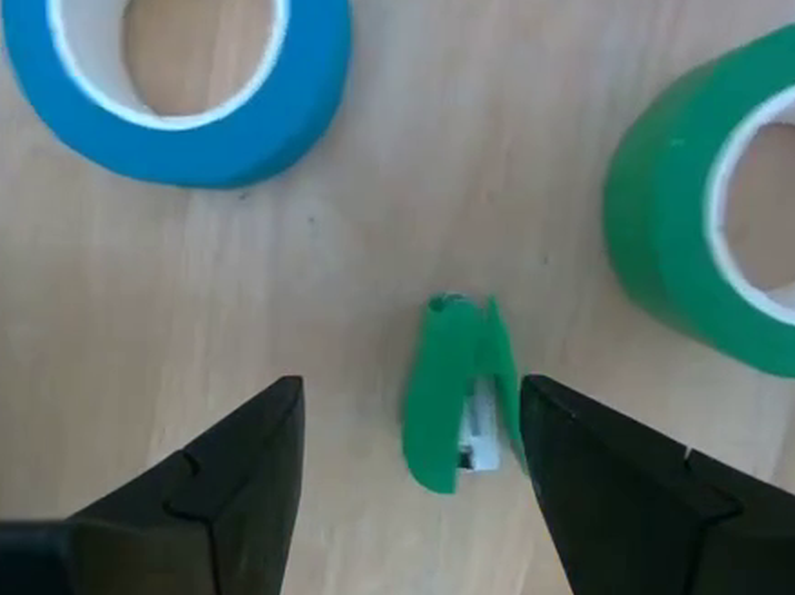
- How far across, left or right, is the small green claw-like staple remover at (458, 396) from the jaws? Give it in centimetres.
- For the fingers to line up with the small green claw-like staple remover at (458, 396), the hand should shift 1.0 centimetres right.
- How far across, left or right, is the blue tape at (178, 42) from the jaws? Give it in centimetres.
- For the fingers to line up with the blue tape at (178, 42), the hand should shift 4.8 centimetres left.
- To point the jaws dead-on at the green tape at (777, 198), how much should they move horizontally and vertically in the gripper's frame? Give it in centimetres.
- To center the green tape at (777, 198) on the tool axis, the gripper moves 7.8 centimetres right and 3.2 centimetres up.
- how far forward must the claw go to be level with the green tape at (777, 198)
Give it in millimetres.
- The forward offset of the green tape at (777, 198) from the gripper's fingertips along the gripper's axis is 25 millimetres.
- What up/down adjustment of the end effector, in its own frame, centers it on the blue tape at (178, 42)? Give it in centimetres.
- The up/down offset of the blue tape at (178, 42) from the tool axis, in the gripper frame, is 6.3 centimetres up.
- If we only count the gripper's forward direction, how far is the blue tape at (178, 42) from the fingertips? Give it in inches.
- Along the gripper's pointing direction, the blue tape at (178, 42) lies ahead of the fingertips by 1.6 inches.
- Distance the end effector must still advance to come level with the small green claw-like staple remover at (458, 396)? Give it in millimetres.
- Measured along the approach axis, the fingertips are short of the small green claw-like staple remover at (458, 396) by 5 millimetres.
